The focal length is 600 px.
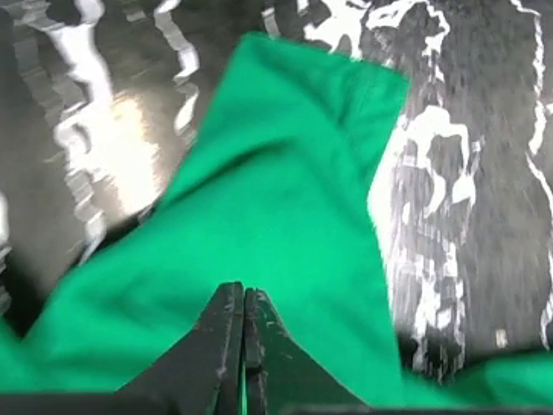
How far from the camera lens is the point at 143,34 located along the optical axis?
0.22 meters

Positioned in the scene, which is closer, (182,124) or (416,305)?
(182,124)

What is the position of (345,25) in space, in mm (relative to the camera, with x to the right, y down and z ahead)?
(25, -66, 218)

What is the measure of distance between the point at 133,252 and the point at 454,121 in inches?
5.26

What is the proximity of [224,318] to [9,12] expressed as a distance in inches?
6.30

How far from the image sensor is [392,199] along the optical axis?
0.792ft

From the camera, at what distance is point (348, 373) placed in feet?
0.79

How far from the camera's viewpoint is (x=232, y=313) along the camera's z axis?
122 millimetres

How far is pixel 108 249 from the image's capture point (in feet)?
0.76

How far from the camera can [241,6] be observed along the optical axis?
0.708ft

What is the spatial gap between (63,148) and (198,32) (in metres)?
0.07

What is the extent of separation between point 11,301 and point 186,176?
0.10 metres

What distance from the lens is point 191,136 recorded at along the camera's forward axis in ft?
0.76

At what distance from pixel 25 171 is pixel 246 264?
0.10m

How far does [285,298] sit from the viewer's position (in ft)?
0.79

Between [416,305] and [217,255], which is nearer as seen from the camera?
[217,255]

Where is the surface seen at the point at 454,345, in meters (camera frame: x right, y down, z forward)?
(0.079, 0.061, 0.265)

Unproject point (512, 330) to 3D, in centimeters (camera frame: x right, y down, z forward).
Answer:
(10.4, 5.4, 26.3)

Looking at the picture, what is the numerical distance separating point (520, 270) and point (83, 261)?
0.607 feet

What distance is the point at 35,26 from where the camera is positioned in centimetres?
21.7

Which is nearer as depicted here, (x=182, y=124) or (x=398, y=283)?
(x=182, y=124)
